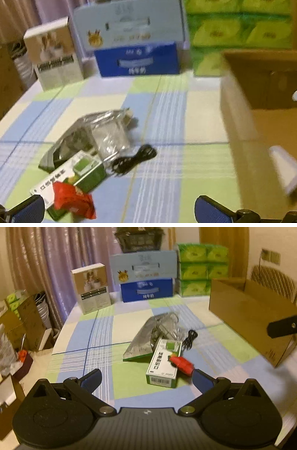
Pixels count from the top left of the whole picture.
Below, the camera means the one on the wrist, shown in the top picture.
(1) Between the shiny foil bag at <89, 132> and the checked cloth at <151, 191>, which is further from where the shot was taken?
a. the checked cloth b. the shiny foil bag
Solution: b
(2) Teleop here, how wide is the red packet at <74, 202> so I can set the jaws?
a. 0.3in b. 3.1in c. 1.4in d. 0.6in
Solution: c
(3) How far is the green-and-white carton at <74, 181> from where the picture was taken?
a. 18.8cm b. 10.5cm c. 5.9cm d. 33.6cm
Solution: d
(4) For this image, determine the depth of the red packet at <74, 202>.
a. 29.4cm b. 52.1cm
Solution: a
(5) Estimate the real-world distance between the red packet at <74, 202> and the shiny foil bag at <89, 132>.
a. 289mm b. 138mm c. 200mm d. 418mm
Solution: b
